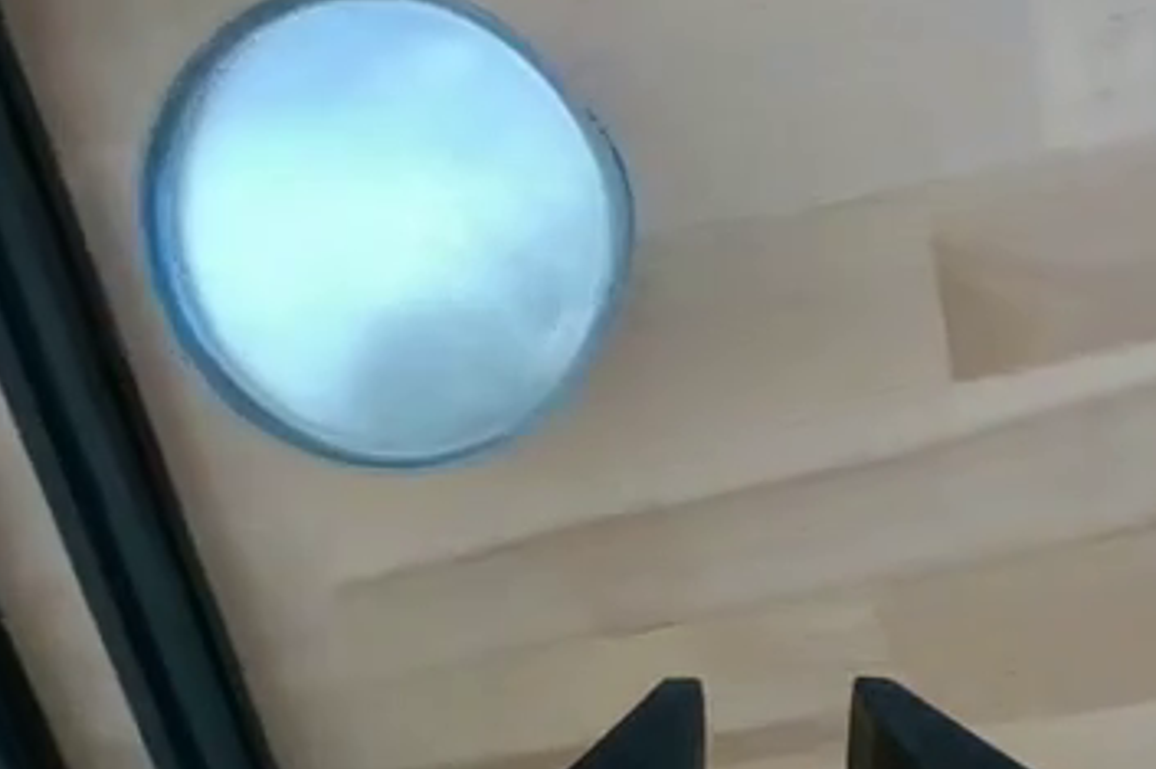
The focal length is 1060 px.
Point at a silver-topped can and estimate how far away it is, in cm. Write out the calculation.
Pixel: (391, 224)
Edges: (202, 50), (554, 402)
Size in pixels = √((554 − 202)² + (402 − 50)²) = 498 px
True size ≈ 6.8 cm
Depth = focal length × true size ÷ size in pixels = 1060 × 6.8 ÷ 498 = 14.5 cm
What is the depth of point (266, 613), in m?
0.270
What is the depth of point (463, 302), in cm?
15.5
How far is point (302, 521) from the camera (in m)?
0.263
